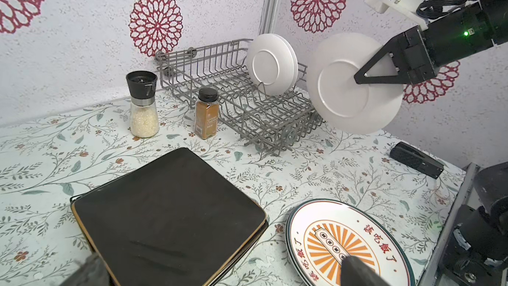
Where would the round white plate at [359, 109] land, bottom or top, once the image is given a quarter-turn counterclockwise?
[A] bottom
[B] top
B
If the gripper closed right now aiming at the orange sunburst, on which side of the gripper, from the camera's view, would the orange sunburst be left behind, left or right?
[A] left
[B] right
B
Would pushing the orange sunburst toward the gripper mean moving it rightward in the camera's view?
[A] no
[B] yes
A
